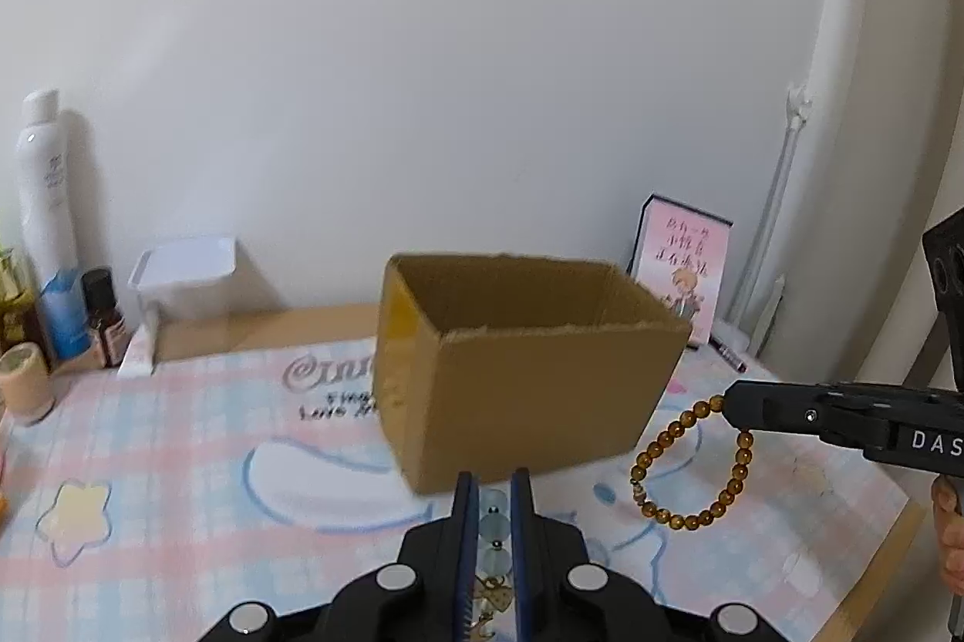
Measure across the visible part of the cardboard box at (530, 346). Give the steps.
Physical span: about 14.5 cm
Edge pixels: (529, 468), (532, 257)
Apparent span = sqrt((532 - 529)^2 + (468 - 257)^2) = 211 px
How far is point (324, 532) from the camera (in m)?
0.246
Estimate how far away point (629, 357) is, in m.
0.280
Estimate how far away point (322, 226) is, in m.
0.425
